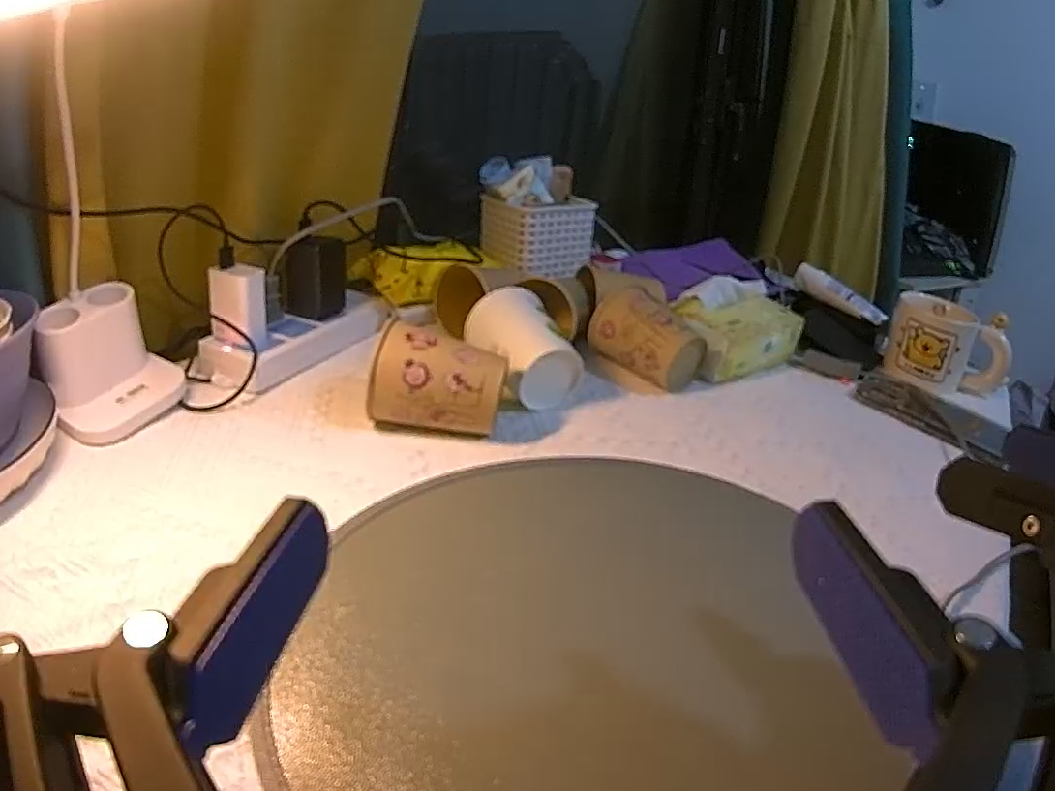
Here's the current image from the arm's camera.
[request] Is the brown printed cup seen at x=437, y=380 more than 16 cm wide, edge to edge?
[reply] no
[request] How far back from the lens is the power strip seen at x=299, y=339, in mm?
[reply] 444
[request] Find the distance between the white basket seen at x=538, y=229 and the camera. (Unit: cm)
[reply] 59.8
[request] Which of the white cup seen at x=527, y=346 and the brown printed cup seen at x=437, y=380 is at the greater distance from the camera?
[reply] white cup
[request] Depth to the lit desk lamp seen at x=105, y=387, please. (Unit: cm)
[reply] 33.3
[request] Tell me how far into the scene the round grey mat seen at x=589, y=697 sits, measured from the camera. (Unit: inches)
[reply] 8.1
